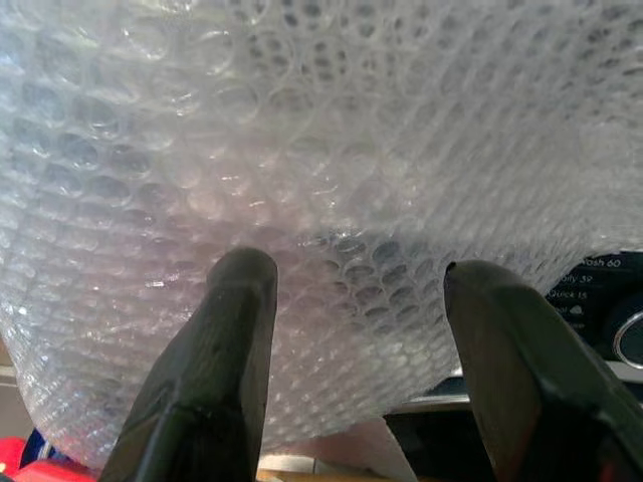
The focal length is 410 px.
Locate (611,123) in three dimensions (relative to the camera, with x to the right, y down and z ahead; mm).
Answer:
(85, -35, 123)

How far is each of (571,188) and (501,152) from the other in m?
0.044

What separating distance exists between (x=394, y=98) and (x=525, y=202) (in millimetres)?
73

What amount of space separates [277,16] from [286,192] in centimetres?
3.9

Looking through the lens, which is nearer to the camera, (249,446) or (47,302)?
(249,446)

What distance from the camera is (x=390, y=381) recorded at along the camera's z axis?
16.9cm

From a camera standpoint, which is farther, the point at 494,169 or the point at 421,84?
the point at 494,169

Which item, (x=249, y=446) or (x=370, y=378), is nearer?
(x=249, y=446)

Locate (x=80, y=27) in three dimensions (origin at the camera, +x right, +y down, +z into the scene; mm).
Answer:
(-46, -39, 75)

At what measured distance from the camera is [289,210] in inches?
4.11

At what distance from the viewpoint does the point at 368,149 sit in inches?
3.97

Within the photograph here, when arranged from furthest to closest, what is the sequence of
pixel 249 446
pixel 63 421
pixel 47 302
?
1. pixel 63 421
2. pixel 47 302
3. pixel 249 446

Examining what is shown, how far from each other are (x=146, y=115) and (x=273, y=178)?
0.099 ft

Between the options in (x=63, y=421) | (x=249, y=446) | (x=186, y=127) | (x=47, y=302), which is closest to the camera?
(x=249, y=446)

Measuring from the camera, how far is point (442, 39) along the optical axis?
90 millimetres

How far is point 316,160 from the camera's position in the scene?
0.323 feet

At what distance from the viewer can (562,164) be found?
134 millimetres

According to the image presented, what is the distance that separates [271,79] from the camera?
86 millimetres

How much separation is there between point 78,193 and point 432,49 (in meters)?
0.087

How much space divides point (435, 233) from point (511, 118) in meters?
0.039

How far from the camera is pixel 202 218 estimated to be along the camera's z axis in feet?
0.342

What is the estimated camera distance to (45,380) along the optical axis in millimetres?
140

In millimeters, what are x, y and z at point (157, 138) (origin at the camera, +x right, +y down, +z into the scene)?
(-37, -22, 87)
